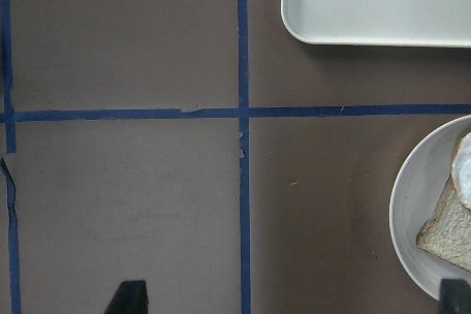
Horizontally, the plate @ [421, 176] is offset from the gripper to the right.
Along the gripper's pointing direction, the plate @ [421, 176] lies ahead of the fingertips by 0.325 meters.
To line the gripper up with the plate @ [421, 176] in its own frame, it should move 0.161 meters to the right and 0.034 meters down.
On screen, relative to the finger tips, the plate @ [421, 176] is higher.
